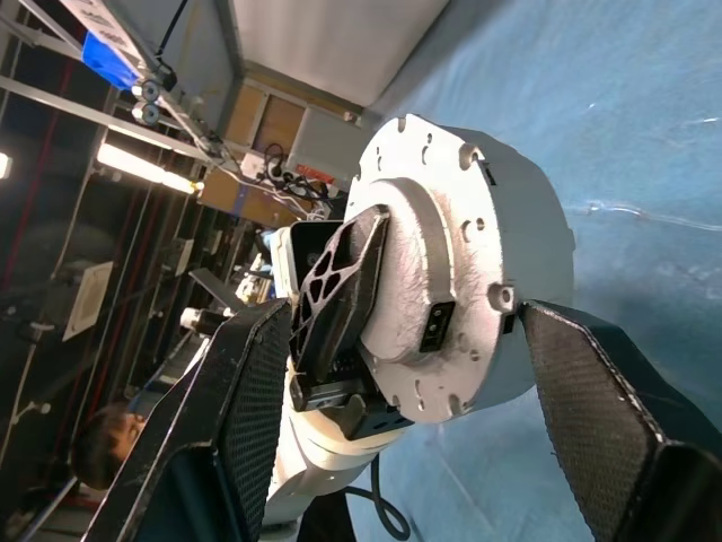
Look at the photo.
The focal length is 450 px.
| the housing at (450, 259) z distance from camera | 0.108 metres |
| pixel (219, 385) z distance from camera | 0.068 metres |
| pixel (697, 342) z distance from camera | 0.153 metres |
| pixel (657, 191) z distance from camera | 0.191 metres |
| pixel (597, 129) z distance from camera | 0.241 metres |
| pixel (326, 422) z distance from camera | 0.188 metres |
